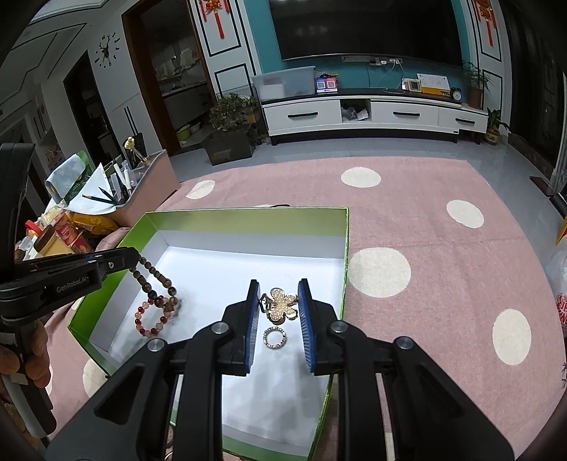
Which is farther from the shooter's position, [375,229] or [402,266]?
[375,229]

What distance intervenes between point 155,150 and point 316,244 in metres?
2.772

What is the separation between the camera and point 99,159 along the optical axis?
2621 millimetres

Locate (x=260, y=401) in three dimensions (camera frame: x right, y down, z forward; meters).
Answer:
(-0.017, 0.145, 0.143)

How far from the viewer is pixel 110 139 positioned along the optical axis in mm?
2742

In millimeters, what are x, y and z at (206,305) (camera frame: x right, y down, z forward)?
(-84, 85, 228)

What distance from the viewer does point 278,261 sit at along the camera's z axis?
255 millimetres

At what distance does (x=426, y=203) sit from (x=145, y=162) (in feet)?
1.791

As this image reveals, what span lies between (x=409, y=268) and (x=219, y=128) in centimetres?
192.0

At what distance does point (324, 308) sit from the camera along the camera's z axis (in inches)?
3.57

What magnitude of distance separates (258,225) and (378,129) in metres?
1.687

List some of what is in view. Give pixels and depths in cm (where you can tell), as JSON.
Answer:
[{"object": "silver ring", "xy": [275, 339]}, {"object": "gold flower brooch", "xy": [280, 304], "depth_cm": 12.1}]

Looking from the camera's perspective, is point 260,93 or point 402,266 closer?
point 402,266

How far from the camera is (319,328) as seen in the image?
0.255ft

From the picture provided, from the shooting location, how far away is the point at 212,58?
4.794 ft

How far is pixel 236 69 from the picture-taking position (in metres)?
1.533

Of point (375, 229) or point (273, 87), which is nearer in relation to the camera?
point (375, 229)

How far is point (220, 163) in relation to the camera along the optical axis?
1719 millimetres
